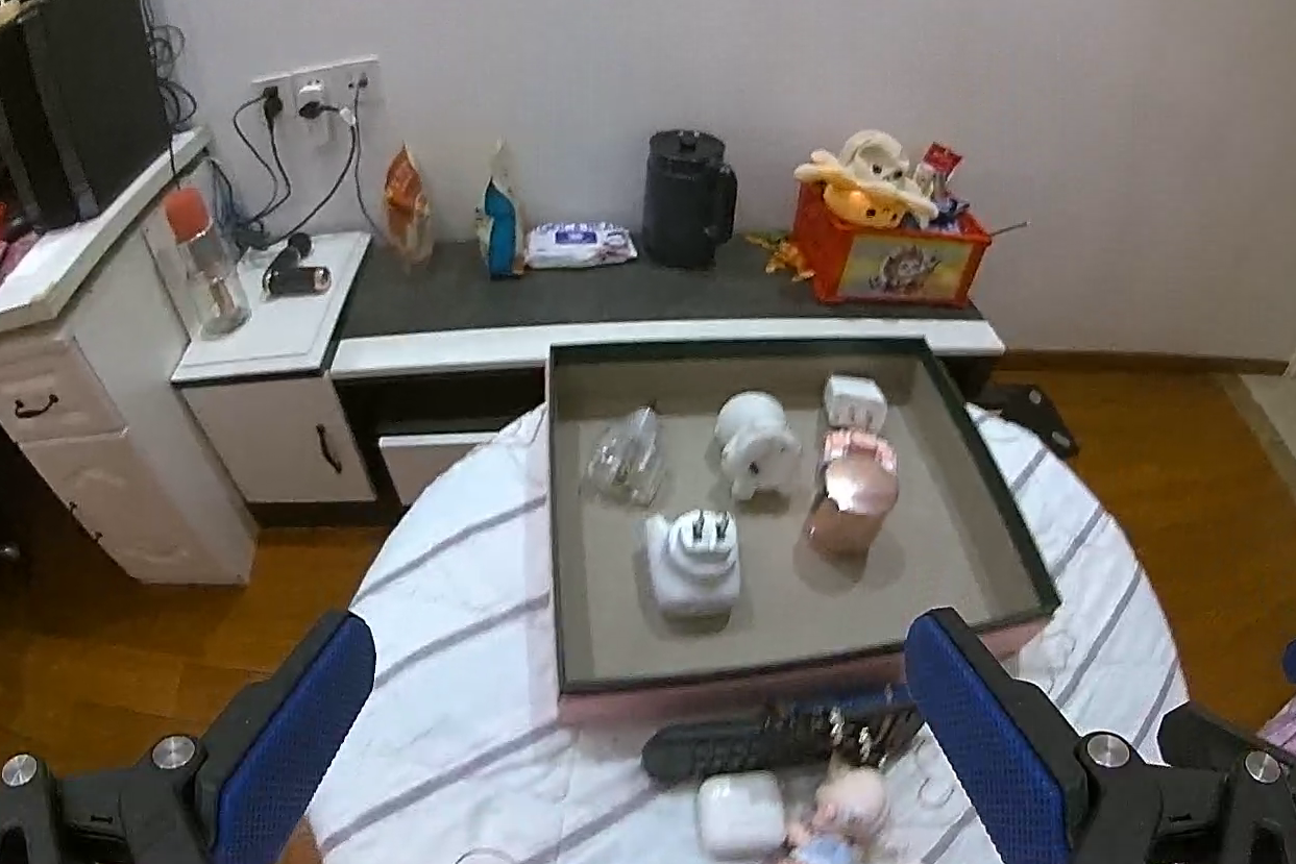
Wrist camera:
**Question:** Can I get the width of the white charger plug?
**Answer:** 4.9 centimeters

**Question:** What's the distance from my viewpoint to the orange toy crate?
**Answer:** 102.4 centimeters

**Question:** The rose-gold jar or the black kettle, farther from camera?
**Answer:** the black kettle

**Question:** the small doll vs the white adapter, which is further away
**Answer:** the white adapter

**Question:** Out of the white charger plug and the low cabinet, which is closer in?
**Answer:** the white charger plug

